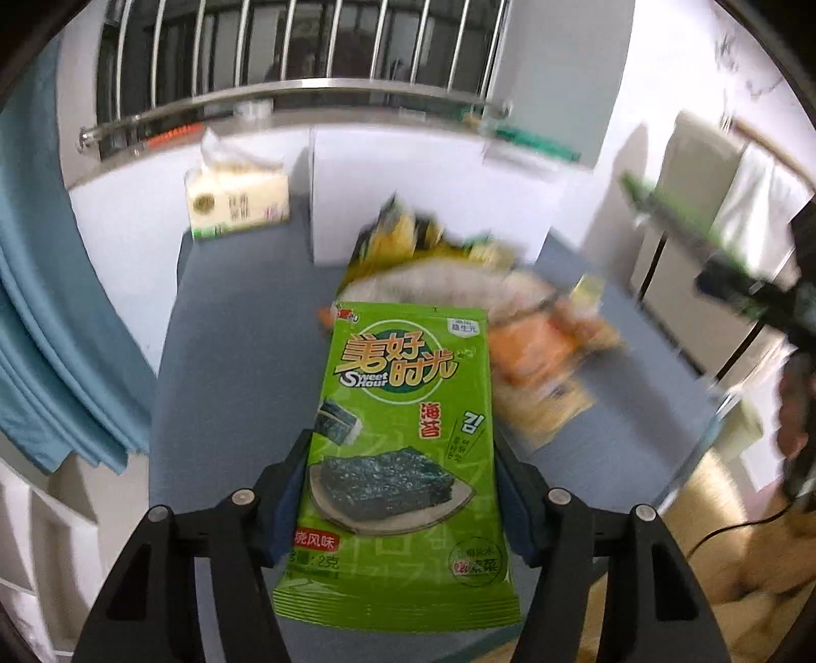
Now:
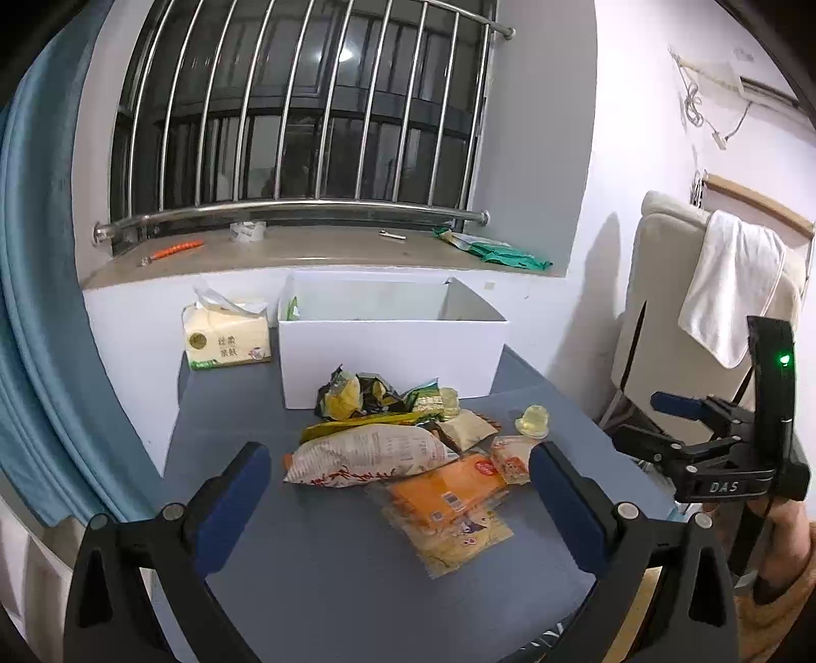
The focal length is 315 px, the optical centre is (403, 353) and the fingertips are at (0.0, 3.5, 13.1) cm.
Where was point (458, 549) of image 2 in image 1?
[548, 415]
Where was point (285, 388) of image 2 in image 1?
[315, 237]
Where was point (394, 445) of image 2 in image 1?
[470, 281]
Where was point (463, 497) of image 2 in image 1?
[546, 353]
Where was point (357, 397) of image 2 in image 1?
[411, 238]
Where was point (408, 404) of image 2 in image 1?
[465, 252]
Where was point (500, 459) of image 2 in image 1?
[569, 321]
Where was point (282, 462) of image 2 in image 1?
[317, 318]
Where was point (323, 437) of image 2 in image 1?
[379, 273]
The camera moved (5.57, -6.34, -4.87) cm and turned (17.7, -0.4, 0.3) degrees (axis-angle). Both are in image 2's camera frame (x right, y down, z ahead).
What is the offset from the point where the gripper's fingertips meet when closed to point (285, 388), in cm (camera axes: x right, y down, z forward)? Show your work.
Match in image 1: (315, 237)
Lens distortion: too large to triangulate
Estimated depth ≈ 35.5 cm
Right of the camera ≈ -14.0 cm
Down from the camera ≈ 4.3 cm
Offset = (right, down, depth) - fingertips = (-14.0, 4.3, 35.5) - (0.0, 3.5, 13.1) = (-14.0, 0.8, 22.4) cm
If I closed now, would that point be between the fingertips? no
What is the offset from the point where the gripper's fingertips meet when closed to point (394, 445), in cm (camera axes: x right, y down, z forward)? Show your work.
Match in image 1: (470, 281)
Lens distortion: small
Without the rotation = (470, 281) rotated by (-17.7, 0.4, -0.3) degrees = (471, 379)
Parallax in x = 471 - 394 = 77 px
Pixels from centre = 471 - 403 = 68 px
Depth = (focal length * move right - pixels from centre * move ahead) / parallax = (315 * 5.57 - 68 * (-4.87)) / 77 = (1754.55 - (-331.16)) / 77 = 2085.71 / 77 = 27.1 cm
Right of the camera ≈ -0.7 cm
Down from the camera ≈ 8.2 cm
Offset = (right, down, depth) - fingertips = (-0.7, 8.2, 27.1) - (0.0, 3.5, 13.1) = (-0.7, 4.7, 14.0) cm
If I closed now, would that point be between the fingertips? no
